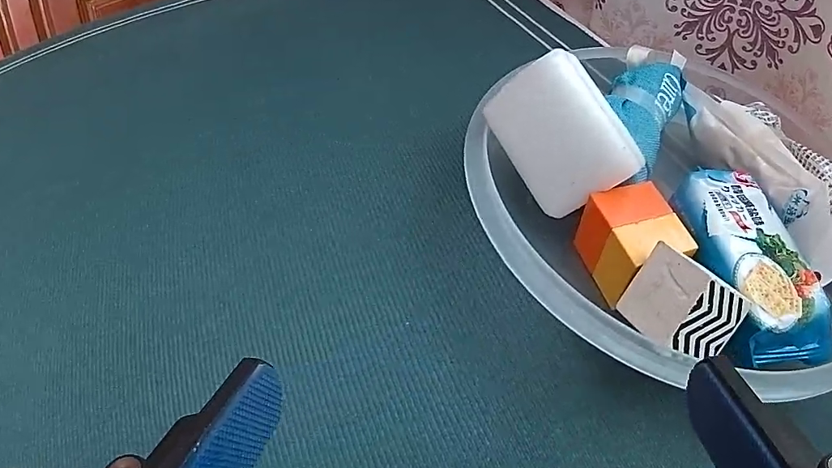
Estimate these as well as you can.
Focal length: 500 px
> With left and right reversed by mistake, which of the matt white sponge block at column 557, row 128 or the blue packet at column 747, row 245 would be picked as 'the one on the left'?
the blue packet
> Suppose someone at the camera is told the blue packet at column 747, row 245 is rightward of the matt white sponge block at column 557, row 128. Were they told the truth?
yes
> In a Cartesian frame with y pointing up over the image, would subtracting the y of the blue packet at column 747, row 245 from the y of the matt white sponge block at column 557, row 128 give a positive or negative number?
positive
